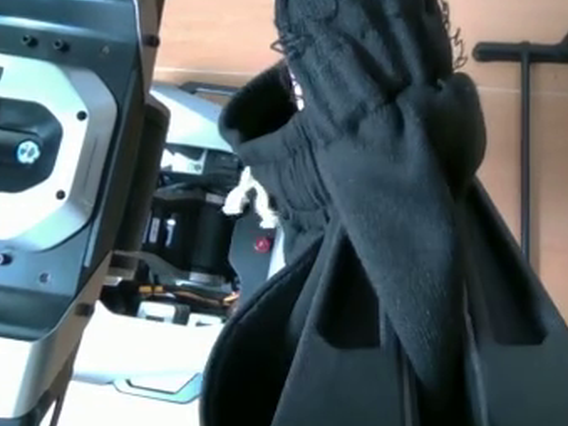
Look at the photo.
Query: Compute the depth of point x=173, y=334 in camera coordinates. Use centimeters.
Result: Approximately 105.8 cm.
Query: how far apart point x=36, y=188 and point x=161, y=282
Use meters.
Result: Approximately 0.713 m.
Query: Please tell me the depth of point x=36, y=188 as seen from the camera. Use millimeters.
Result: Approximately 447 mm.
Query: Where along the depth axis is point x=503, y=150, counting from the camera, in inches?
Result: Approximately 48.1 in.
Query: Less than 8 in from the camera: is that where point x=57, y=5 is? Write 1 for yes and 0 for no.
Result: 0
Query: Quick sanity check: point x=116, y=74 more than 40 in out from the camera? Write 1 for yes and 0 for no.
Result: 0
